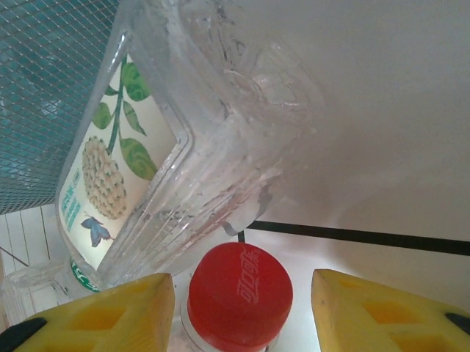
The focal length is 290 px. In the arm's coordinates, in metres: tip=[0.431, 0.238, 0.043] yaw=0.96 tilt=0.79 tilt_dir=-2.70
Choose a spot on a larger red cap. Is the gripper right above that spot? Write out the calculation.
Larger red cap: at (240, 287)
Spot straight below the gripper: (241, 285)
Offset right in the image ≈ 0.008 m
Offset up in the image ≈ 0.006 m
Image right, in the arm's axes = (cos(yaw), sin(yaw)) = (cos(0.96), sin(0.96)) = (0.574, 0.819)
Image up, in the arm's axes = (-sin(yaw), cos(yaw)) = (-0.819, 0.574)
Move = offset right × image right + offset up × image up = 0.008 × (0.574, 0.819) + 0.006 × (-0.819, 0.574) = (0.000, 0.010) m
Target = tip + move = (0.431, 0.238) + (0.000, 0.010) = (0.431, 0.248) m
Distance to move = √(0.000² + 0.010²) = 0.010 m
Lined up (within 0.02 m)? 0.010 < 0.02, so yes
